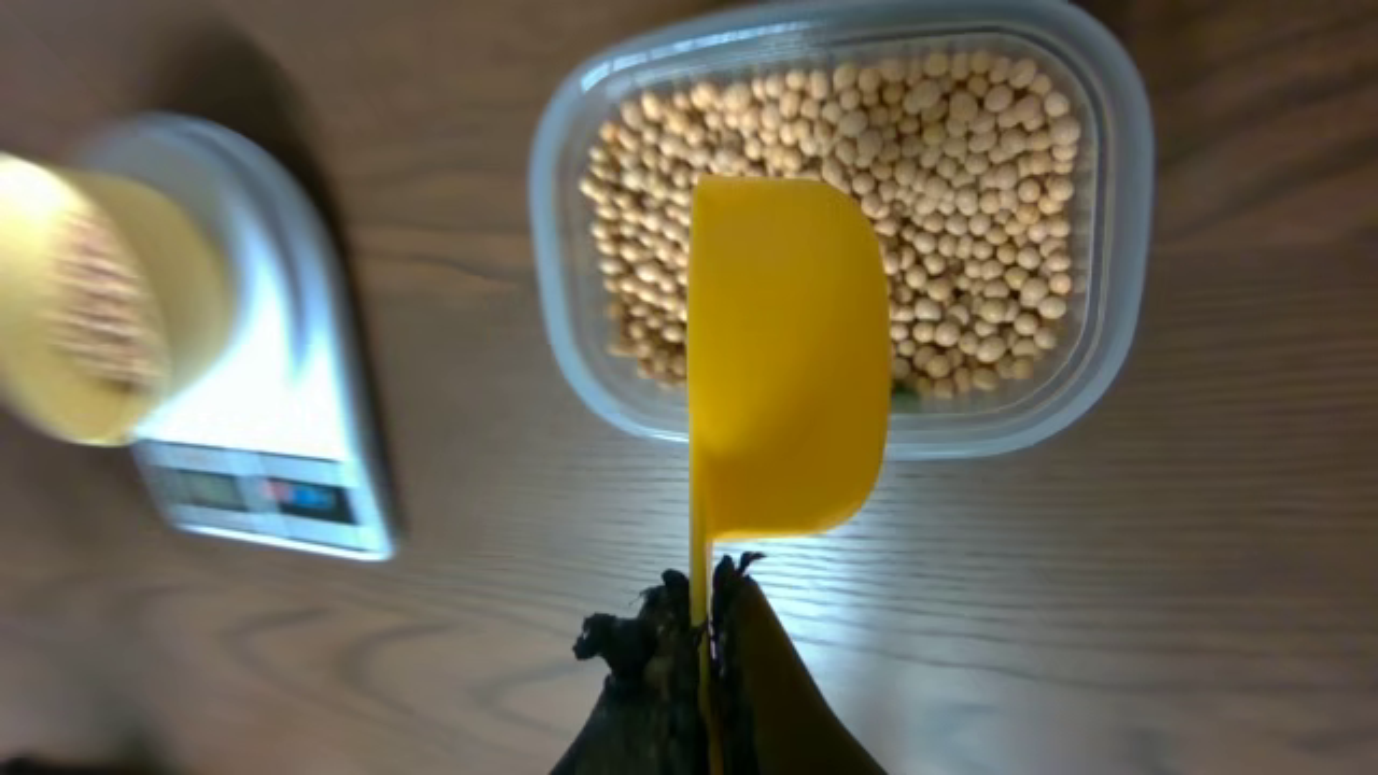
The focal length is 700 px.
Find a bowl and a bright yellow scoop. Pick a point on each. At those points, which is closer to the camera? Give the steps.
Bowl: at (763, 39), depth ≈ 17.8 cm
Bright yellow scoop: at (786, 278), depth ≈ 10.2 cm
Compare the depths: 10.2 < 17.8
Closer: bright yellow scoop
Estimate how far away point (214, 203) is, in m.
0.296
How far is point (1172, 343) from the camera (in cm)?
22.6
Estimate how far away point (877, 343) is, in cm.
10.5
